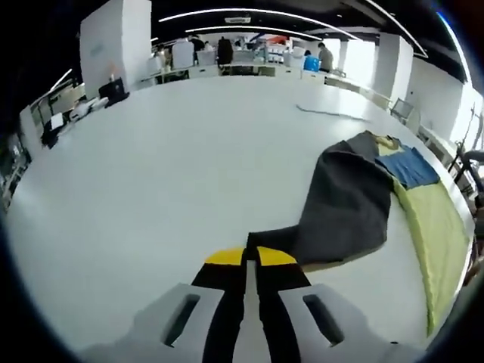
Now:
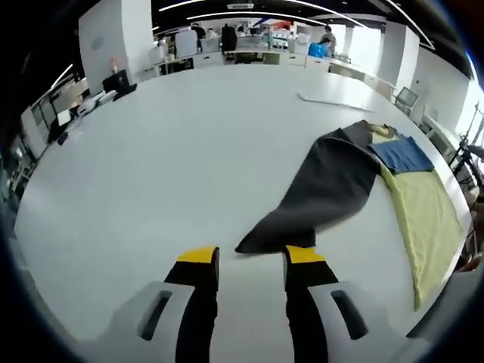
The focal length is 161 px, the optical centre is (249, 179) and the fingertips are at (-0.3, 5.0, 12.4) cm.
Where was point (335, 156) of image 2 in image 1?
[344, 170]
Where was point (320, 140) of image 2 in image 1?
[326, 153]
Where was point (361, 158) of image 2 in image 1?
[372, 172]
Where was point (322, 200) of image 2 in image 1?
[339, 218]
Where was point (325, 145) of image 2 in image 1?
[332, 158]
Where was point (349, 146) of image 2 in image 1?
[357, 159]
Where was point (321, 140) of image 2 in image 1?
[327, 153]
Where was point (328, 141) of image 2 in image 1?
[335, 154]
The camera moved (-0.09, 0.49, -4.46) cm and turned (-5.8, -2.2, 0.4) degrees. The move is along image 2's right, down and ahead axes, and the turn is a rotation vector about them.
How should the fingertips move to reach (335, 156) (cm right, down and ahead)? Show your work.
In image 1: (344, 170)
Lens distortion: too large to triangulate
Depth by eye ≈ 23.6 cm
Right of the camera ≈ 14.3 cm
Down from the camera ≈ -3.8 cm
Offset = (right, down, depth) - fingertips = (14.3, -3.8, 23.6) - (-0.3, 5.0, 12.4) = (14.6, -8.8, 11.2) cm
Between the fingers? no
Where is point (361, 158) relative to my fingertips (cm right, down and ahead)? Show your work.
In image 1: (372, 172)
Lens distortion: too large to triangulate
Depth by eye ≈ 22.8 cm
Right of the camera ≈ 19.5 cm
Down from the camera ≈ -3.6 cm
Offset = (right, down, depth) - fingertips = (19.5, -3.6, 22.8) - (-0.3, 5.0, 12.4) = (19.8, -8.6, 10.4) cm
Between the fingers? no
